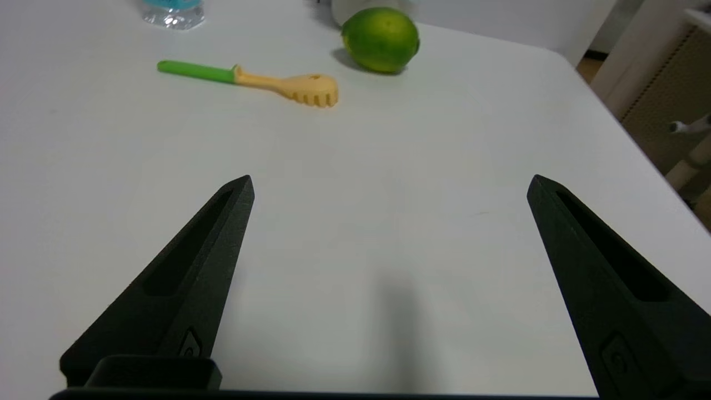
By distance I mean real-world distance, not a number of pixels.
**Question:** What is the Euclidean distance between point (510, 91) and point (146, 210)?
**Answer:** 0.423 m.

**Question:** does point (510, 91) sit closer to the lens than point (522, 130) does
Reply YES or NO.
**Answer:** NO.

**Question:** Compared with point (146, 210), is point (530, 88) farther from the camera? Reply YES or NO.
**Answer:** YES.

**Question:** Which is closer to where the photo was taken from, point (251, 309) or point (306, 221)?
**Answer:** Point (251, 309).

**Question:** What's the z-distance of point (275, 363) from the camera?
**Answer:** 0.166 m.

